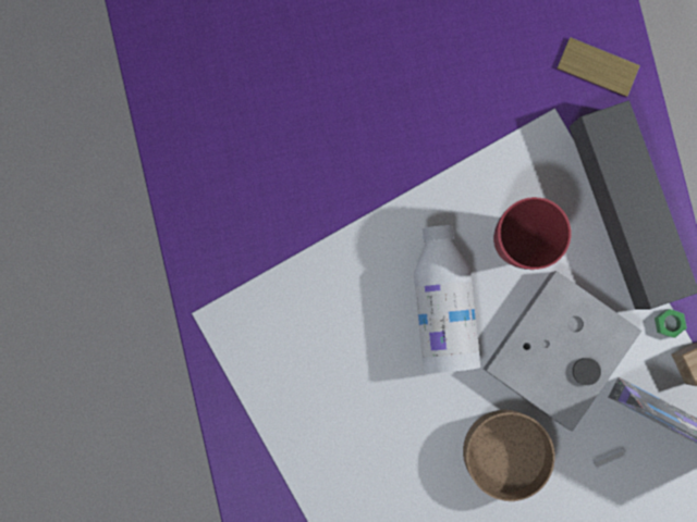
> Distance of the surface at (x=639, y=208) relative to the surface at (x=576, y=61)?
~0.169 m
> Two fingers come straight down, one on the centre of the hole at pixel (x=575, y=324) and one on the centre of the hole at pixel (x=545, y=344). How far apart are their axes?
~0.035 m
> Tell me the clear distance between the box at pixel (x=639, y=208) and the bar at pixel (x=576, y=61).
~0.018 m
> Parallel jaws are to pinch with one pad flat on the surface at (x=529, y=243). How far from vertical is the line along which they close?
~0°
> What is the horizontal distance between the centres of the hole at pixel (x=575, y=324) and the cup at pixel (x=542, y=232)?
~0.098 m
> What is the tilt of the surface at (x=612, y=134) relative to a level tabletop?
~0°
